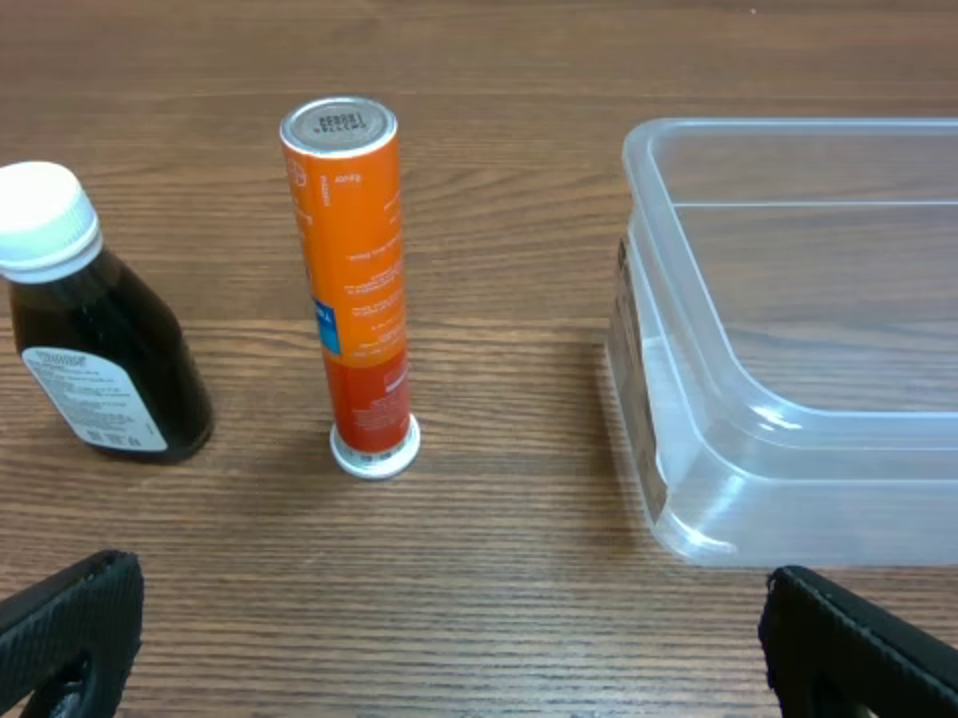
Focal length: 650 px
Packing a shelf left to right in the order shown in the photo, does the orange tube go in after or before the white cap near x=31, y=215?
after
If someone wants to set a spoon beside the white cap near x=31, y=215 on the side opposite the gripper, which side, right or left, in the camera's view should they use?
left
